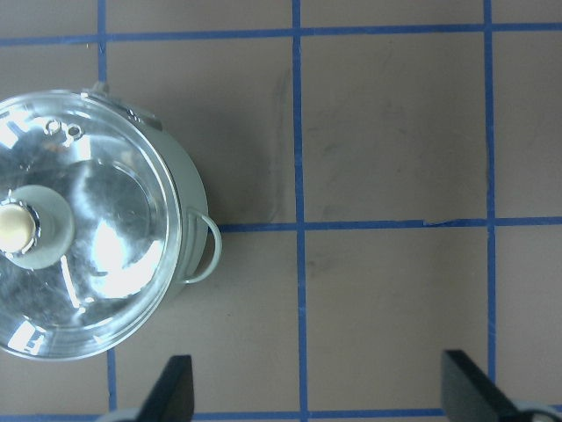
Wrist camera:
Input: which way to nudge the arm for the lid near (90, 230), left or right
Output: The lid near (90, 230) is positioned to the gripper's left.
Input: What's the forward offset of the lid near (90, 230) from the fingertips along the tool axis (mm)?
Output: For the fingertips to be even with the lid near (90, 230), the arm must advance 221 mm.
